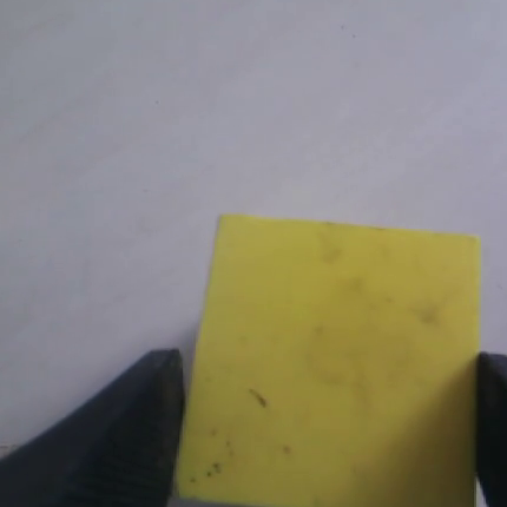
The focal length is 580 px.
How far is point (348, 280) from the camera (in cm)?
12.5
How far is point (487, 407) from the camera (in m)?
0.108
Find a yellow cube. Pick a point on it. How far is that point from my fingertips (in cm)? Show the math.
Where the fingertips would meet: at (336, 395), depth ≈ 12.0 cm
Yellow cube: at (331, 407), depth ≈ 11.4 cm
Ahead = object depth - fingertip depth = 11.4 - 12.0 = -0.6 cm
Right of the fingertips ≈ -0.1 cm
Down from the fingertips ≈ 0.1 cm
Total distance = √(ahead² + right² + down²) = √((-0.6)² + (-0.1)² + 0.1²) = 0.6 cm
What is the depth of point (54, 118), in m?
0.287
